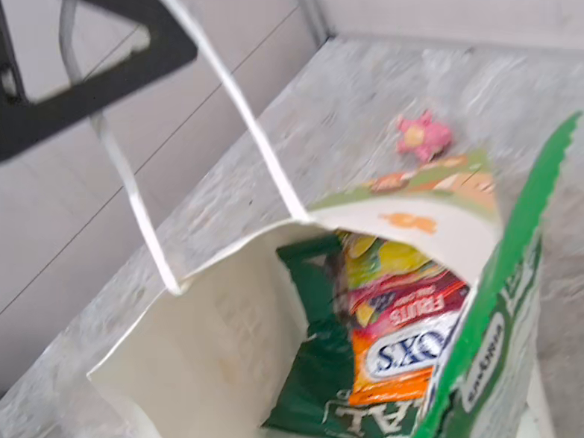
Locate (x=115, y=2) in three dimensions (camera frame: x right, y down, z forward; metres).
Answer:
(-0.057, -0.064, 0.194)

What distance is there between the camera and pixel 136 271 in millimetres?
711

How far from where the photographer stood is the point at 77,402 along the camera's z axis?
595 millimetres

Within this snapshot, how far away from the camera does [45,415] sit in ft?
1.993

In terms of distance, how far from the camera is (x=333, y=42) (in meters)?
0.868

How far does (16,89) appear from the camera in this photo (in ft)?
0.636

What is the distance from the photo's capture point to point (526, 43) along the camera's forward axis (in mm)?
636

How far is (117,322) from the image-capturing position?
2.161 feet

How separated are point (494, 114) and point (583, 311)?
0.890ft

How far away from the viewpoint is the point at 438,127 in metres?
0.573

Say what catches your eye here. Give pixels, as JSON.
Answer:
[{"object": "dark green crisp packet", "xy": [315, 407]}, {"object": "orange packet", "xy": [400, 353]}, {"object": "white paper carrier bag", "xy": [200, 353]}]

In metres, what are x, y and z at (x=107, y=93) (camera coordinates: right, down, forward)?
(-0.067, -0.040, 0.212)
